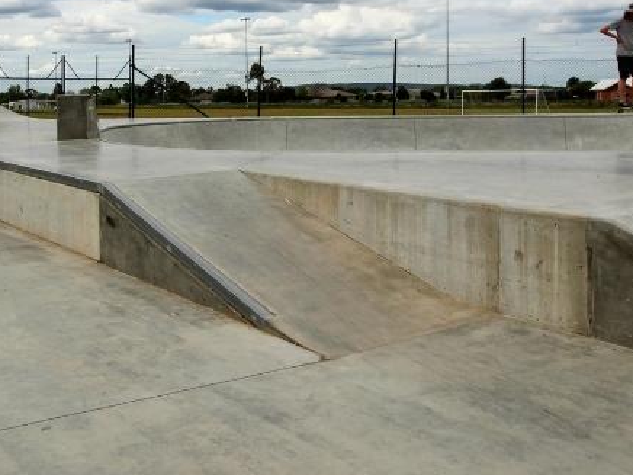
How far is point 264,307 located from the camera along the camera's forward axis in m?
4.81

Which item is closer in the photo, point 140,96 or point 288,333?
point 288,333

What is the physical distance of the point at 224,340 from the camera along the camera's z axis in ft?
14.7

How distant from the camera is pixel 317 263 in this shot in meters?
5.40

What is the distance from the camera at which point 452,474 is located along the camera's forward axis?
9.68 ft

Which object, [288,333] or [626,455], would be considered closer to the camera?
[626,455]

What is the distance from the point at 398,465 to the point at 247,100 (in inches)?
815

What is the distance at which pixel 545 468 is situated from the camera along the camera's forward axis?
9.86ft

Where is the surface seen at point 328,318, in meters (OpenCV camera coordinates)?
(0.07, 0.45, 4.73)

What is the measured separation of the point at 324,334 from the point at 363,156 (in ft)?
16.3

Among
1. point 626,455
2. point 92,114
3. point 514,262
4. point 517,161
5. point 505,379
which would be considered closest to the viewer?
point 626,455

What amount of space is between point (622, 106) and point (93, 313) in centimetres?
1166

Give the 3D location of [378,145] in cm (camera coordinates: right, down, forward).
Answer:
(104, -157, 1354)

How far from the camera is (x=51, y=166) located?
24.3ft

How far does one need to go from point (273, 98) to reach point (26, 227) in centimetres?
1762

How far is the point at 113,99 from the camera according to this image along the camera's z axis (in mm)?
26215

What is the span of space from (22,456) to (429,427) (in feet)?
5.12

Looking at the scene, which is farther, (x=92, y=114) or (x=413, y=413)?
(x=92, y=114)

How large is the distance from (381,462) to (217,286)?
2.20 m

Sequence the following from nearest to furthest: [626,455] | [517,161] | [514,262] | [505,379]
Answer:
[626,455] < [505,379] < [514,262] < [517,161]

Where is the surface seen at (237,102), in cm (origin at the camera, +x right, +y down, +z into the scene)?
(-230, -393, 2282)

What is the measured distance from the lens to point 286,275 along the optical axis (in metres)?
5.20

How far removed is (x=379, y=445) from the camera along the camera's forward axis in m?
3.19
